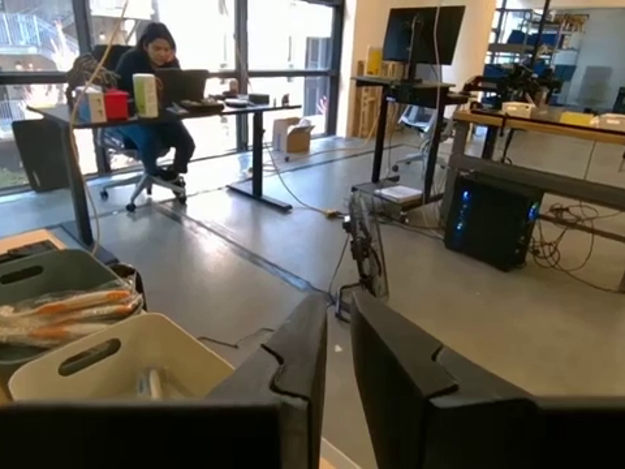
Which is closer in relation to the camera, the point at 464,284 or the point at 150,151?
the point at 464,284

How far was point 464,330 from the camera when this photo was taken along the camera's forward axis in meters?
1.990

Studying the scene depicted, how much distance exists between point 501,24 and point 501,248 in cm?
310.8

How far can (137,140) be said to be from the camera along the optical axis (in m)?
2.754

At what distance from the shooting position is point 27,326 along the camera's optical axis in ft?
1.467

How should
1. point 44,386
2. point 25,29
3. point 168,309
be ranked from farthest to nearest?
point 25,29
point 168,309
point 44,386

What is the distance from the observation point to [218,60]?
402.6cm

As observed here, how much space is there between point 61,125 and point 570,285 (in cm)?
290.0

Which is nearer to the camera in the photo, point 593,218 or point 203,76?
point 203,76

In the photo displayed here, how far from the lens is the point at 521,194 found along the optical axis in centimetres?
242.0

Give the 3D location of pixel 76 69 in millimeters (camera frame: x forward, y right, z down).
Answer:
(2260, -1298, -904)

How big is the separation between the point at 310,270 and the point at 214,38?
2716 mm

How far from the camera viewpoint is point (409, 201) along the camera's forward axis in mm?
3195

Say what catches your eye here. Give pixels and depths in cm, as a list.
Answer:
- white bin (107,365): 39.5 cm

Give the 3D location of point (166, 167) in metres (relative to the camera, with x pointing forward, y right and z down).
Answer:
(3.124, -1.099, -0.503)

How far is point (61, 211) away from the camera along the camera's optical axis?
291.1cm

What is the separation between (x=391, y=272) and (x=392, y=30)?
1.759 metres

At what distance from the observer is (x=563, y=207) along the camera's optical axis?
272.3 centimetres
